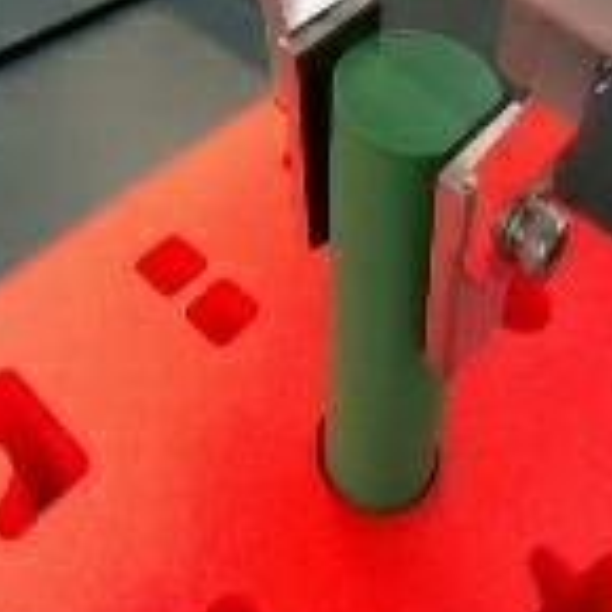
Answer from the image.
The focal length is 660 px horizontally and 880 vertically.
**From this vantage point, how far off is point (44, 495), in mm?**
215 millimetres

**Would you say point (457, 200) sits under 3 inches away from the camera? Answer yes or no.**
no

